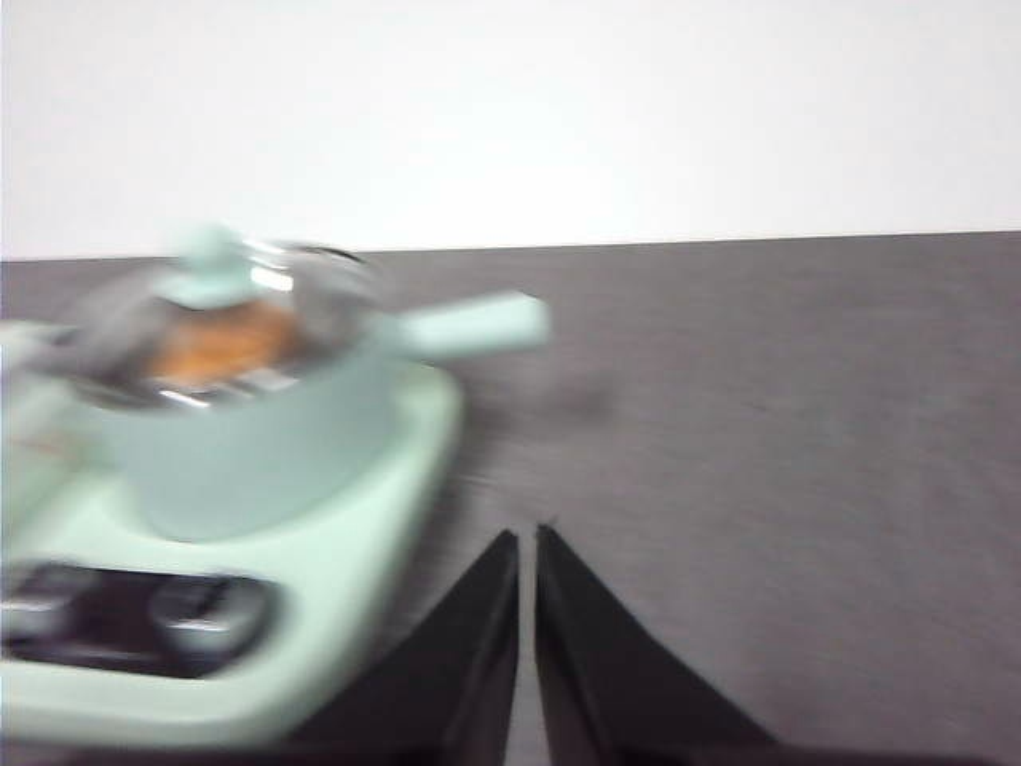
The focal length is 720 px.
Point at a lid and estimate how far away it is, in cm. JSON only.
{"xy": [228, 326], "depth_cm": 35.5}
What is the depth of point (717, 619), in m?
0.352
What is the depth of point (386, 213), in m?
0.768
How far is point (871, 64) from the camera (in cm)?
62.5
